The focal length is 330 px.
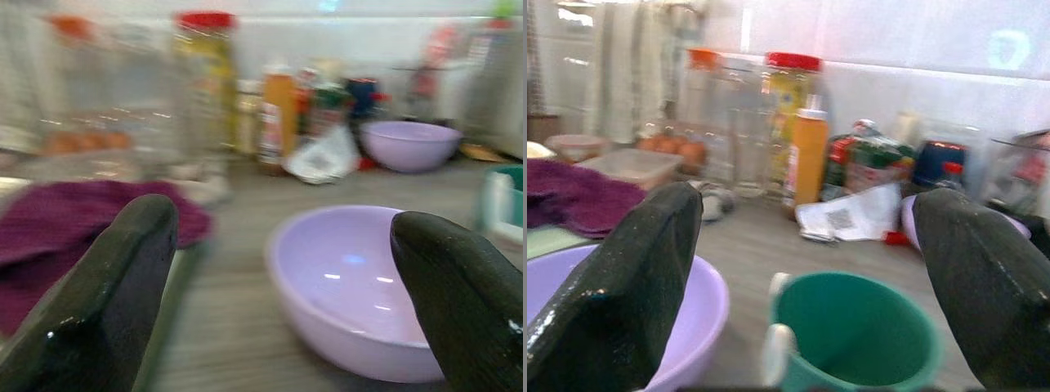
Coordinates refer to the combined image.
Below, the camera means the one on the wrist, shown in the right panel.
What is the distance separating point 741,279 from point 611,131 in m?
0.833

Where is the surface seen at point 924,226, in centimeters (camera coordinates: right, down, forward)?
(3.8, 1.0, 9.4)

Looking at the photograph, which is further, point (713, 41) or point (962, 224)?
point (713, 41)

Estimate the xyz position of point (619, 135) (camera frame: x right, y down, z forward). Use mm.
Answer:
(-493, -163, 956)

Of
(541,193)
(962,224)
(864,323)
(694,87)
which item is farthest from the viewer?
(694,87)

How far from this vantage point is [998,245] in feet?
0.214

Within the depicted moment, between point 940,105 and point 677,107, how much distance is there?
63.4 centimetres

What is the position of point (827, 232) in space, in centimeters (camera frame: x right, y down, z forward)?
(5.2, 5.7, 45.6)

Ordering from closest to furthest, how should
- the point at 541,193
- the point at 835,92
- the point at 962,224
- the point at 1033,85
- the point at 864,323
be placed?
the point at 962,224 → the point at 864,323 → the point at 541,193 → the point at 1033,85 → the point at 835,92

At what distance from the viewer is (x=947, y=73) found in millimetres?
544

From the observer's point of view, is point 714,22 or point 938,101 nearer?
point 938,101

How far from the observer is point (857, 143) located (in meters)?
0.498

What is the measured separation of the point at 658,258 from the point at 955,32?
1.991ft

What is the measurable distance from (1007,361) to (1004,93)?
0.560m

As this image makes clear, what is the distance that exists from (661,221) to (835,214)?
430 millimetres

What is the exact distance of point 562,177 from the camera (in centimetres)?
37.9

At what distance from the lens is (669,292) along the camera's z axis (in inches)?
2.87

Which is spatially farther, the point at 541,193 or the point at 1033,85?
the point at 1033,85

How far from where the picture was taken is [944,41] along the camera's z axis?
0.537 m

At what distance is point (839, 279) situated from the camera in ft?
0.689

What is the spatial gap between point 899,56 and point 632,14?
2.104ft

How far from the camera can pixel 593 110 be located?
92.5cm

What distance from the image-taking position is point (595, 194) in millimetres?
391
